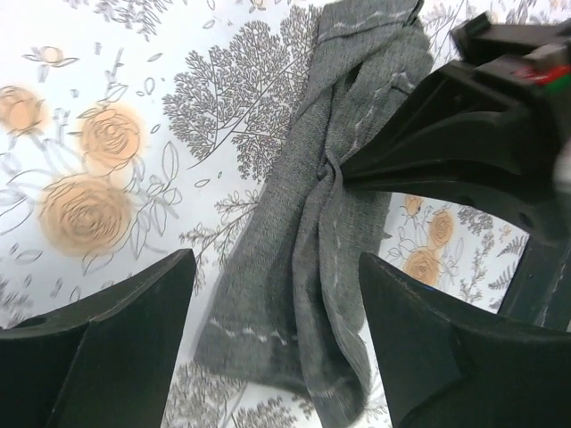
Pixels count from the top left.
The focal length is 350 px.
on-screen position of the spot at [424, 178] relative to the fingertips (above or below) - above
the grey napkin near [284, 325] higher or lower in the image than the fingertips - lower
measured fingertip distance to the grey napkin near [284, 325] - 0.075m
